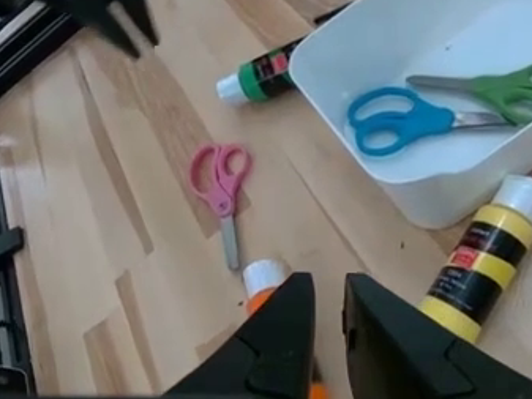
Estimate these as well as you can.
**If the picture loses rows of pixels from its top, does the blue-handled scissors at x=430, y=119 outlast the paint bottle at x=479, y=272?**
no

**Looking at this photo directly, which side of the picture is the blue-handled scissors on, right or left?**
right

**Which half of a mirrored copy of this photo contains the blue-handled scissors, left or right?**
left

